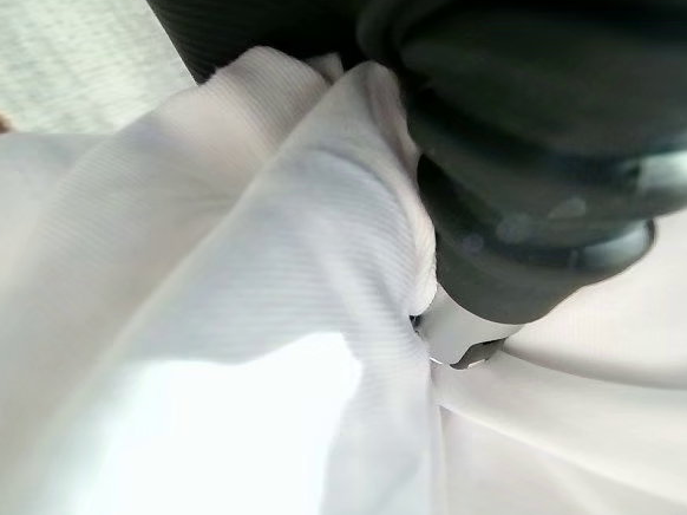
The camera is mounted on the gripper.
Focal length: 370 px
(1) How far does the camera sit from the surface at column 450, row 267? (in cm) Digits only.
Solution: 6.5
(2) The surface at column 446, row 399 is how far from the camera? (in cm) Digits only.
Solution: 9.4
(3) Is the surface at column 490, row 424 farther from the camera than the surface at column 57, row 87, or is it the other way around?
Solution: surface at column 57, row 87
(4) Report the depth value at the surface at column 679, row 215. (in cm) Digits only.
Solution: 7.4
(5) In this picture, how far from the camera is the surface at column 325, row 143? (in cm) Digits only.
Solution: 6.6
(6) Give me the depth of the surface at column 205, row 347. (in cm) Digits only.
Solution: 5.6
